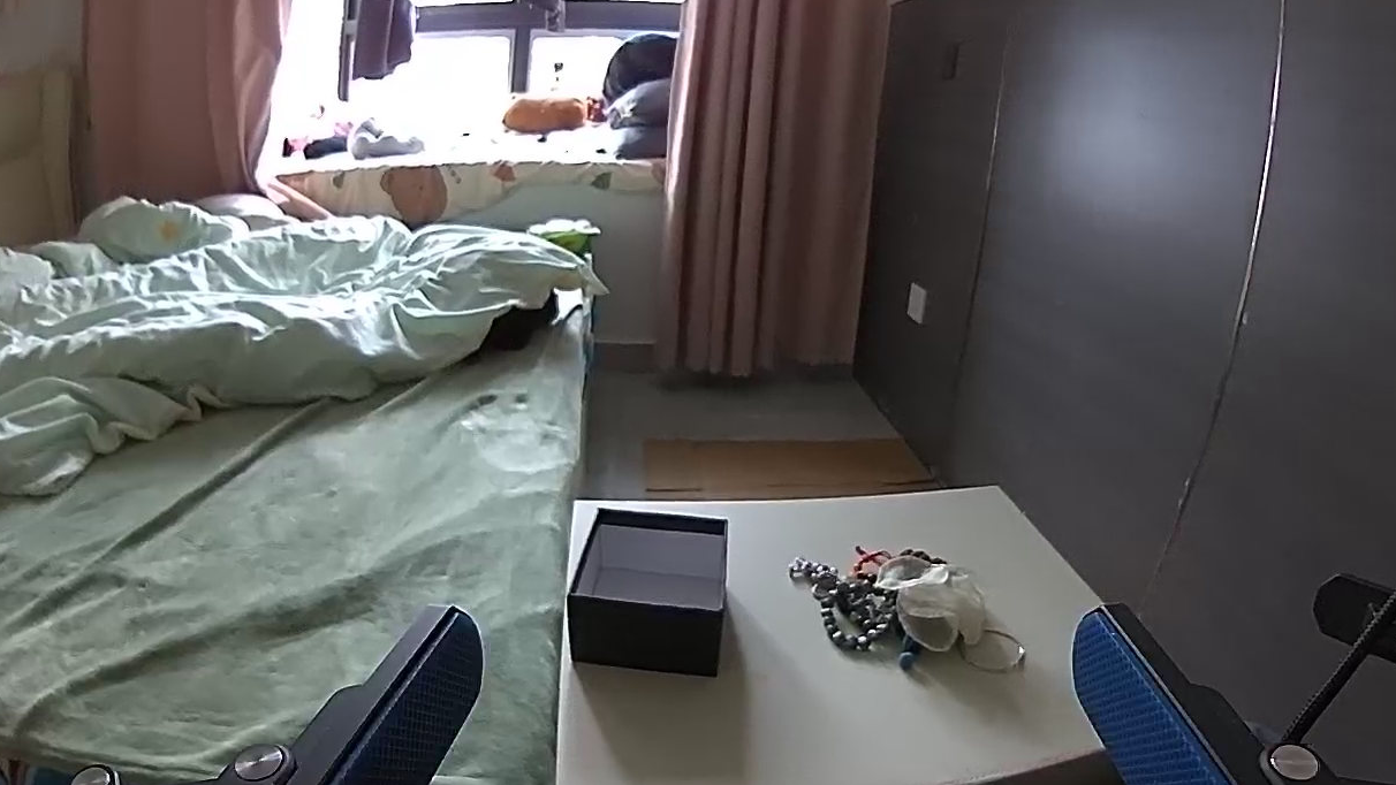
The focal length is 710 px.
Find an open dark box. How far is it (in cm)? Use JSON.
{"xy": [647, 589], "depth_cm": 46.8}
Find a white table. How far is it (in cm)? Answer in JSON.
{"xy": [826, 742], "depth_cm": 41.0}
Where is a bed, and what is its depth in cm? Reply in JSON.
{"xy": [192, 524], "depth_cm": 50.7}
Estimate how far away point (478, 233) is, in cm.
122.9
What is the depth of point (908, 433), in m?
1.853
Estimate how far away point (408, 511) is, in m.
0.599
